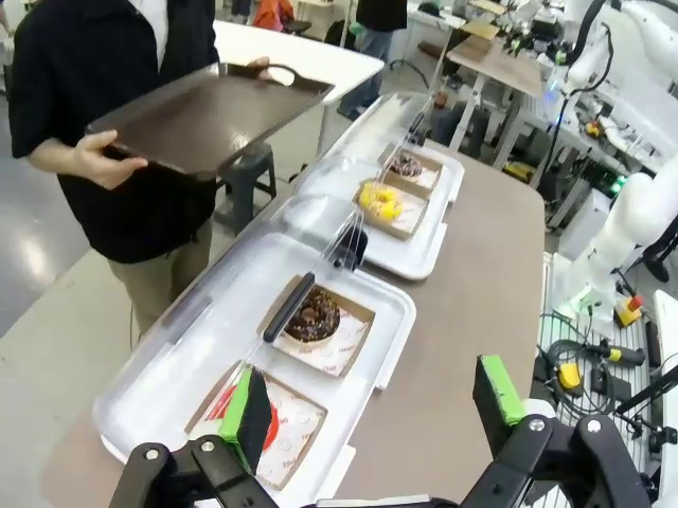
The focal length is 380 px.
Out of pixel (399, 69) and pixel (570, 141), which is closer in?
pixel (570, 141)

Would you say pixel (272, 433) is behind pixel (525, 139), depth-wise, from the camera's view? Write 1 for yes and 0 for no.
0

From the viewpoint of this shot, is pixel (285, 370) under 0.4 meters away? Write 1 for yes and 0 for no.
0

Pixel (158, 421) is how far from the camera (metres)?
0.443 meters

